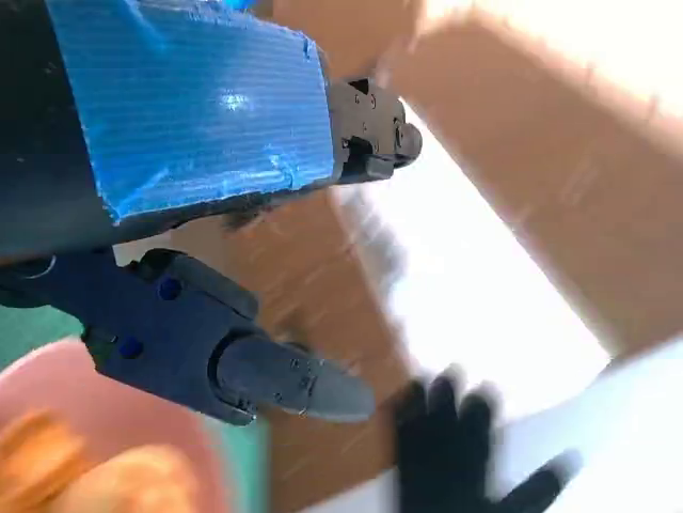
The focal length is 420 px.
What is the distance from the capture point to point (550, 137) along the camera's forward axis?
2.04 metres

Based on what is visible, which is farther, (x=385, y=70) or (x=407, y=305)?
(x=385, y=70)

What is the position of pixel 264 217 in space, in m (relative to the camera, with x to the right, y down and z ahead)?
(-0.475, -0.261, 2.623)

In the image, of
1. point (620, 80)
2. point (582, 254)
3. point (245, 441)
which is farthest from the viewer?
point (620, 80)

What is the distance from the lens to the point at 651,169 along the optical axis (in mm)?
1730

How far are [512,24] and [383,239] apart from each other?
174.0 centimetres

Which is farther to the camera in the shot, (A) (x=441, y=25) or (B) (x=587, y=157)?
(A) (x=441, y=25)

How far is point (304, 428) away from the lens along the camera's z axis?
1.67 meters

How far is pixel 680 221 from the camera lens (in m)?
1.57

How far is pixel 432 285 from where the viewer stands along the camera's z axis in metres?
1.90

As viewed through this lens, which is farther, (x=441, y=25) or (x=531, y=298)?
(x=441, y=25)

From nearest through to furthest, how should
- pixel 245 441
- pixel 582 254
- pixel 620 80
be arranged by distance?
pixel 245 441 < pixel 582 254 < pixel 620 80

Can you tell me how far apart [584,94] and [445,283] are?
48.46 inches

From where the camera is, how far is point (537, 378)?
59.30 inches

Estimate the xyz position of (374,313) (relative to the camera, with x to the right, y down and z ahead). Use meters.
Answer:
(0.155, 0.249, 1.921)

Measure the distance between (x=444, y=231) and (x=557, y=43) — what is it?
1.48 m

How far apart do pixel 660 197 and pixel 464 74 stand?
1.38 m

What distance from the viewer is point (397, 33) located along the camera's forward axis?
317.3 centimetres

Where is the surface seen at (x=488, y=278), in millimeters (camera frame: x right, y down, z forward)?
(644, 83, 1818)

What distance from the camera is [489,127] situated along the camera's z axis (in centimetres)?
223.9

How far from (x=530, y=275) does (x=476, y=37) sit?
1.82m

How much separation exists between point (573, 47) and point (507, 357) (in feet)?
6.46

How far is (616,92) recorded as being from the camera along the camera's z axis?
7.190ft
